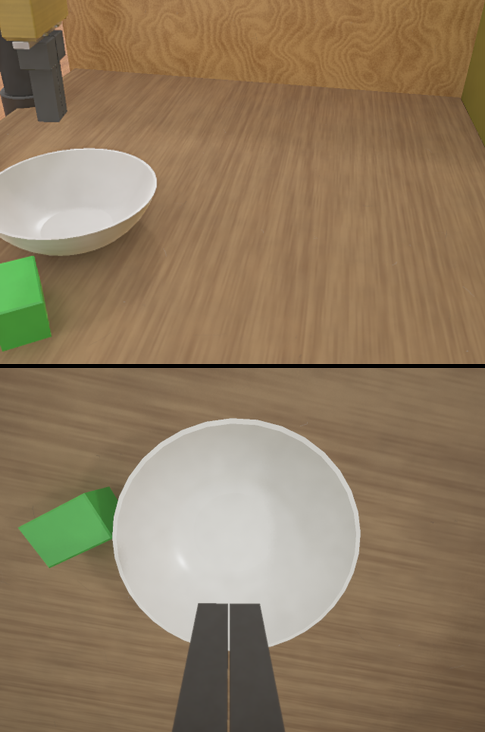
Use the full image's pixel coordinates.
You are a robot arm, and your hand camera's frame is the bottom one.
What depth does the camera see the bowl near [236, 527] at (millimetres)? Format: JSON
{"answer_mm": 235}
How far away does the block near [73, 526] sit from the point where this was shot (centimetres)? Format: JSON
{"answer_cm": 19.0}
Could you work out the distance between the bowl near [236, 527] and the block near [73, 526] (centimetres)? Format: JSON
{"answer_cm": 13.8}
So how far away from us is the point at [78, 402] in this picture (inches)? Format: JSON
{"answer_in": 7.7}
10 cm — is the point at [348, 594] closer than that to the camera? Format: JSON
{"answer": false}
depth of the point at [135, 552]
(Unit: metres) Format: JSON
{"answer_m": 0.202}
